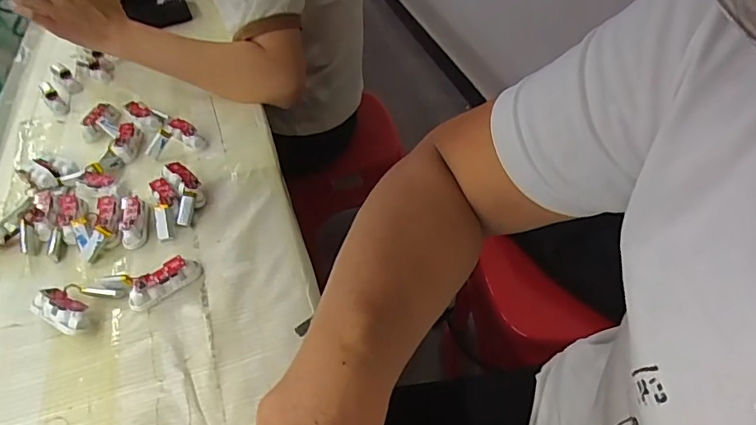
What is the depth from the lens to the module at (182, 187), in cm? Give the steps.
Edges: (172, 161), (191, 225)
Physical span across the view ≈ 6.6 cm
Apparent span = √((191 - 172)² + (225 - 161)²) = 67 px
Focal length ≈ 510 px
Distance from the camera = focal length × physical span / apparent span = 510 × 6.6 / 67 = 50.2 cm
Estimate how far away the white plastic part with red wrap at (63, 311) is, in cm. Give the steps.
Edges: (37, 293), (88, 328)
Physical span across the view ≈ 5.0 cm
Apparent span = √((88 - 37)² + (328 - 293)²) = 62 px
Distance from the camera = focal length × physical span / apparent span = 510 × 5.0 / 62 = 41.1 cm
